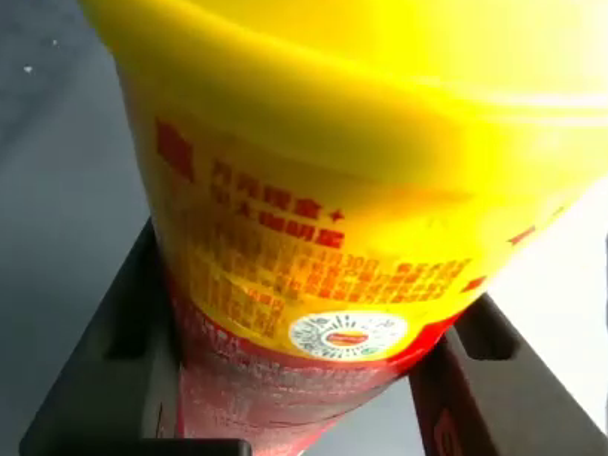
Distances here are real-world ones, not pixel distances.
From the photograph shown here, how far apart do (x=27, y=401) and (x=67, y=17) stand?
0.238m

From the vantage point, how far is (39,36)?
278mm

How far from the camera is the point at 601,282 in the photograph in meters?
0.511

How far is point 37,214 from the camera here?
0.255 meters

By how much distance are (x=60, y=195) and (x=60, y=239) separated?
0.102 feet

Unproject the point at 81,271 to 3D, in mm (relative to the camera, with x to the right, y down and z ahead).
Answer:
(-116, 23, 242)

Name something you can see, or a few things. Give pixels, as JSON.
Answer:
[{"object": "can", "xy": [324, 225]}]

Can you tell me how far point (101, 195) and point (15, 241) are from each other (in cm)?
5.3

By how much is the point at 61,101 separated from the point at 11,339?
0.164 m

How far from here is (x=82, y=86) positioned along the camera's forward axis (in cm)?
31.7

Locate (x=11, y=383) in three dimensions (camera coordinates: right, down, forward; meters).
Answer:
(-0.134, 0.072, 0.208)

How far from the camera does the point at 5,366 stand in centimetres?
21.1

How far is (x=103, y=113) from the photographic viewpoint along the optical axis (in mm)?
307

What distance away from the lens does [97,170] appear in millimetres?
281

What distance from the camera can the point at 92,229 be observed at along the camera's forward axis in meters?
0.258
